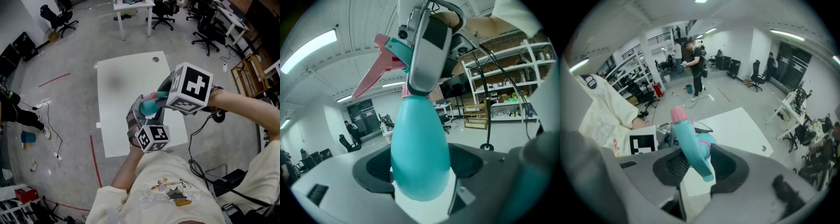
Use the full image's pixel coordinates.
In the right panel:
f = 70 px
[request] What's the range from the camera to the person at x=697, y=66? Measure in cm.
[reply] 145.4 centimetres from the camera.
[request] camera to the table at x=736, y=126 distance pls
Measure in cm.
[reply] About 60.3 centimetres.
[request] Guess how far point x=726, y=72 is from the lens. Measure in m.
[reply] That's 3.241 metres.
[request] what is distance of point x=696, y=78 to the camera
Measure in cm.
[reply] I'd say 172.3 centimetres.
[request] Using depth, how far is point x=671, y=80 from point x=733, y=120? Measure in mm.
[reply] I get 3269 millimetres.
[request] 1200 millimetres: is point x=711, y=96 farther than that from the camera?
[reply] Yep.
